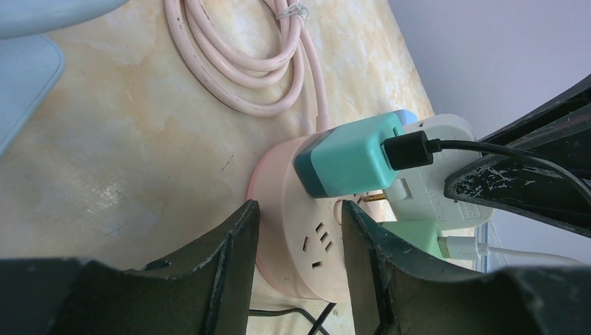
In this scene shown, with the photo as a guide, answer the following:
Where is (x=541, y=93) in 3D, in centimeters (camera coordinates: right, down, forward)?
(37.5, -11.5, 46.2)

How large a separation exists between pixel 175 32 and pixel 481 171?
0.166m

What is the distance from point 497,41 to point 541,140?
0.405 m

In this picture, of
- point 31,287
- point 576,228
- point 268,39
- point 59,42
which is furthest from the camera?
point 268,39

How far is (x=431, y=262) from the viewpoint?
0.074 metres

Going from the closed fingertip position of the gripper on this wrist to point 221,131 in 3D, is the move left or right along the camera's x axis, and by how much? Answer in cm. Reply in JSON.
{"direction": "left", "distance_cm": 4.2}

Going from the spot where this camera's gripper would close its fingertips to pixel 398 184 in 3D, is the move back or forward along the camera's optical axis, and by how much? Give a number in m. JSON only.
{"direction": "forward", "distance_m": 0.023}

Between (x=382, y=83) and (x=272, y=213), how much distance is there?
25.2 centimetres

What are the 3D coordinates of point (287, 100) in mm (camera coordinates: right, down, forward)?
(-9, -45, 203)

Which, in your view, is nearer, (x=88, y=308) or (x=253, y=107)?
(x=88, y=308)

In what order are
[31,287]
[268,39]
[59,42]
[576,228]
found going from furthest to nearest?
1. [268,39]
2. [576,228]
3. [59,42]
4. [31,287]

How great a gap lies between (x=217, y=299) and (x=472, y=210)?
0.145 m

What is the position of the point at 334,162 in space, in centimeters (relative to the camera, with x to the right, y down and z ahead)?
(1.6, -0.2, 13.8)

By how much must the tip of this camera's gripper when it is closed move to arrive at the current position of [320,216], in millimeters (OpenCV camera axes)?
(11, 7, 14)

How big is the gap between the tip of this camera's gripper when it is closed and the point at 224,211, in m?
0.039

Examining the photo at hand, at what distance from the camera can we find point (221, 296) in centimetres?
7.4

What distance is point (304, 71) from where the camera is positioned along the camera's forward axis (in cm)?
22.9

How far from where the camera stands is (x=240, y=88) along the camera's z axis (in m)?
0.176

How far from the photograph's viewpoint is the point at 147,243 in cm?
12.2

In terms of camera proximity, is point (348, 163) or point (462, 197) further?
point (462, 197)

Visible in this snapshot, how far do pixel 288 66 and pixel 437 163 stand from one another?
0.119m

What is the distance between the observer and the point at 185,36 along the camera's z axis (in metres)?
0.150

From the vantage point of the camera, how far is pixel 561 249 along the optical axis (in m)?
0.627

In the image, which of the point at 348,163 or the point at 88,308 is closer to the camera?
the point at 88,308

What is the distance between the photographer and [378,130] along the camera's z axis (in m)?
0.133

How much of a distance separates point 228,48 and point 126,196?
9.6 cm

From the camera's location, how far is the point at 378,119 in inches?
5.67
